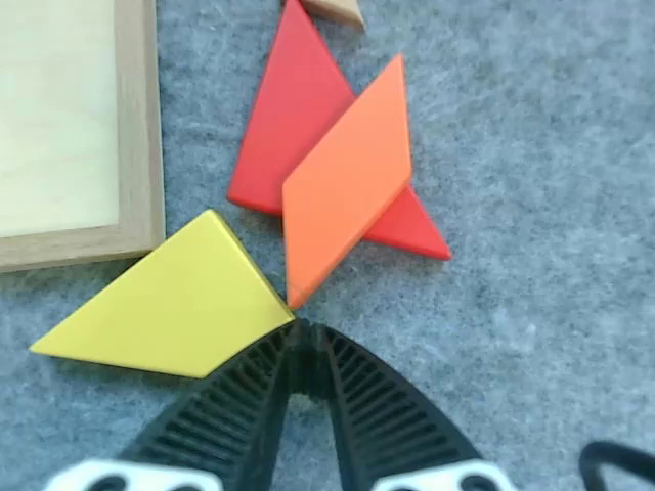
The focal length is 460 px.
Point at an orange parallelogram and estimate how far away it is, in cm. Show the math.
Location: (346, 184)
Endpoints: (311, 151), (382, 214)
Apparent span = sqrt((382 - 311)**2 + (214 - 151)**2) = 95 px
Real span ~ 2.7 cm
Depth = focal length * real span / apparent span = 460 * 2.7 / 95 = 13.1 cm
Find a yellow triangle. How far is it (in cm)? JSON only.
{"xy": [179, 307], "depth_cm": 13.3}
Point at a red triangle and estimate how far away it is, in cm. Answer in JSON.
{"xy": [292, 113], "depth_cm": 13.9}
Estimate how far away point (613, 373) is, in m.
0.129
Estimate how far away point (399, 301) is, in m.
0.137
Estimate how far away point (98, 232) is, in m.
0.140
